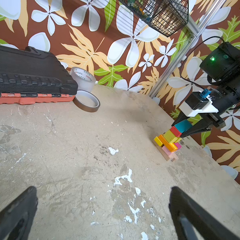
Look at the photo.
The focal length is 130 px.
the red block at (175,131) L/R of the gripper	right
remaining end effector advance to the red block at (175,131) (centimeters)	27.6
